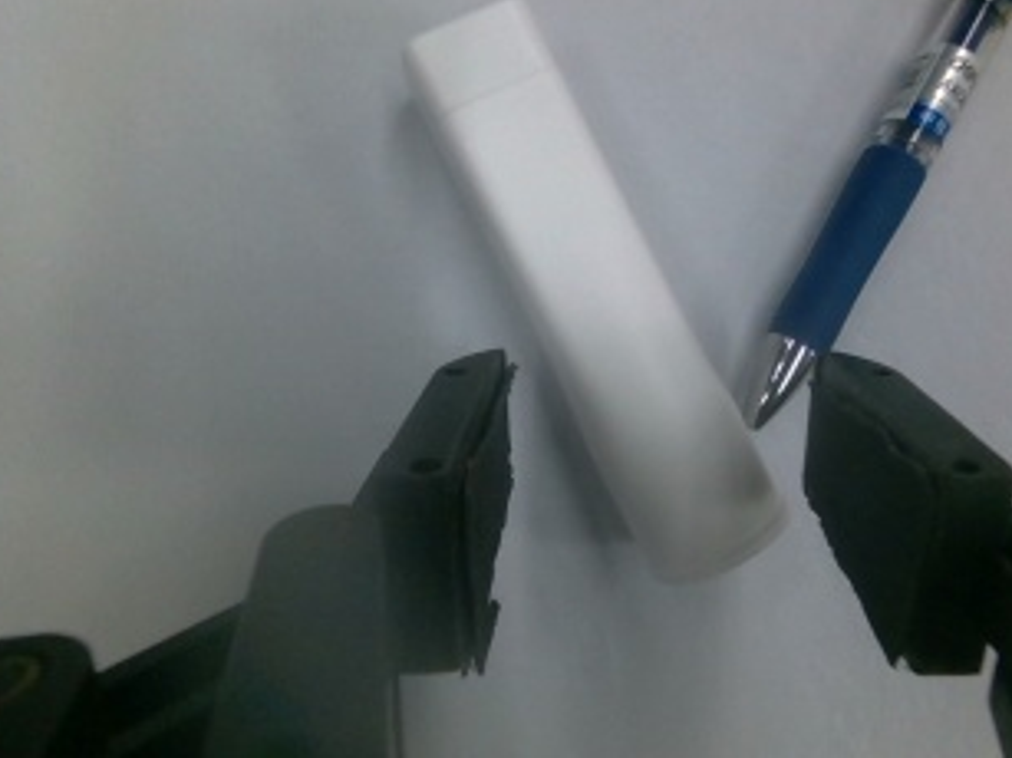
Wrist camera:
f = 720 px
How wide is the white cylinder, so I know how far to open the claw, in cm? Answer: Width-wise, the white cylinder comes in at 2.1 centimeters.
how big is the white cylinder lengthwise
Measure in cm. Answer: Based on the photo, the length of the white cylinder is estimated at 9.7 centimeters.
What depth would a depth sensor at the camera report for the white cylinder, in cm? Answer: The white cylinder is at a depth of 11.5 centimeters.
